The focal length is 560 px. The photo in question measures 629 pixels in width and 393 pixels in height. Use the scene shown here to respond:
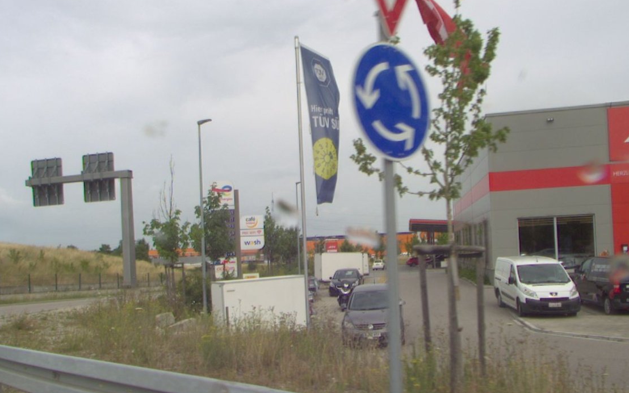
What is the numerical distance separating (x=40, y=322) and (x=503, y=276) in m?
16.3

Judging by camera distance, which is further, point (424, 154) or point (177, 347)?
point (177, 347)

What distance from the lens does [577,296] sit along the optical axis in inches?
719

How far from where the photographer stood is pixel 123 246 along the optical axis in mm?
34241

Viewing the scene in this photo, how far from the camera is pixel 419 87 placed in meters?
3.08

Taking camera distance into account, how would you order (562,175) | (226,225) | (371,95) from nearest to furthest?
(371,95)
(226,225)
(562,175)

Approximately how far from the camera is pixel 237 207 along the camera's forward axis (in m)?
31.7

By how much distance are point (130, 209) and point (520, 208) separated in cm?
2302

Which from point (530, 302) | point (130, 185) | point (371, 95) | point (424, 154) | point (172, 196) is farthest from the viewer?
point (130, 185)

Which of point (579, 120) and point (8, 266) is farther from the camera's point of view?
point (8, 266)

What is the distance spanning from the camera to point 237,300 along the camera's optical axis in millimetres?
15129

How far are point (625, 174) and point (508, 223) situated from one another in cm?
618

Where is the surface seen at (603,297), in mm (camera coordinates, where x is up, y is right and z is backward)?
(-3261, 9620, -18799)

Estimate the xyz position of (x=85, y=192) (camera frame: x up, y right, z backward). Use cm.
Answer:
(28, -1512, -3624)

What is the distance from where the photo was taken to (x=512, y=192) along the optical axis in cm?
3061

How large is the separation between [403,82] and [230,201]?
95.9 ft

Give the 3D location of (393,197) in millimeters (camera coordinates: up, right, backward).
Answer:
(-22, 1442, -10403)

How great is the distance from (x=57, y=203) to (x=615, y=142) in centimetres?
3354

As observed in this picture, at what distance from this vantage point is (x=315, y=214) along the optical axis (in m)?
14.6

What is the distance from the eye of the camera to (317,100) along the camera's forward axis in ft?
8.81

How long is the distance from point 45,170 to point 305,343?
3277 centimetres

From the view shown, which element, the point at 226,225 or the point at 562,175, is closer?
the point at 226,225

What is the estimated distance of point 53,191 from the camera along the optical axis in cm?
3688
